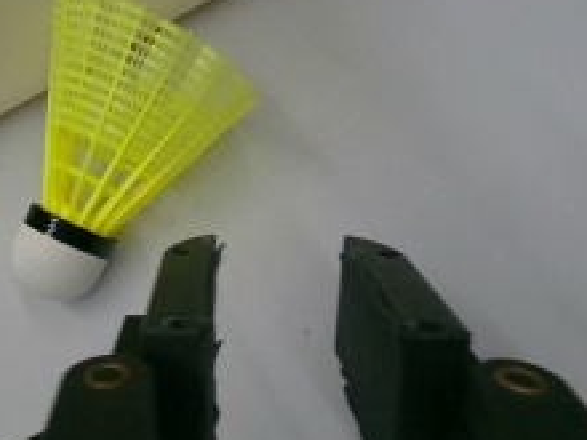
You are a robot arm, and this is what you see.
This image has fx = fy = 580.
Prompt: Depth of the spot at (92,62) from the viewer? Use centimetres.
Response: 16 centimetres

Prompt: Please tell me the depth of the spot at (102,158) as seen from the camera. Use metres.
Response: 0.16 metres

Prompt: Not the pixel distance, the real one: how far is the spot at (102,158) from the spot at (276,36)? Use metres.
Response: 0.09 metres

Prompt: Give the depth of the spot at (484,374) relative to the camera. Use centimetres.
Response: 7 centimetres

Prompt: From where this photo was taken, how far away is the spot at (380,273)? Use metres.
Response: 0.09 metres

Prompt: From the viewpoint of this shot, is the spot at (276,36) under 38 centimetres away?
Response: yes

